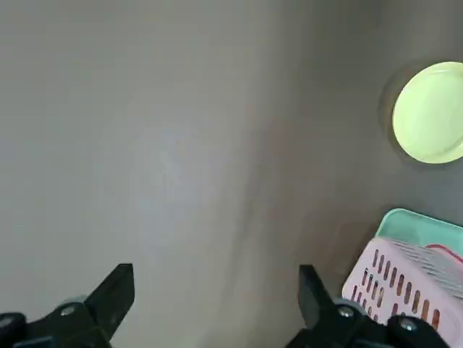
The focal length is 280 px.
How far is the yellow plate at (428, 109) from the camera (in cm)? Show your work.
True size ≈ 17.7 cm
Edge pixels: (427, 67), (427, 162)
Size in pixels = 162 - 67 = 95 px
Distance from the camera = focal length × true size / size in pixels = 280 × 17.7 / 95 = 52.2 cm
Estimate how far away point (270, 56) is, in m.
0.518
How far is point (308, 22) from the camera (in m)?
0.506
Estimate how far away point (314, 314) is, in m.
0.110
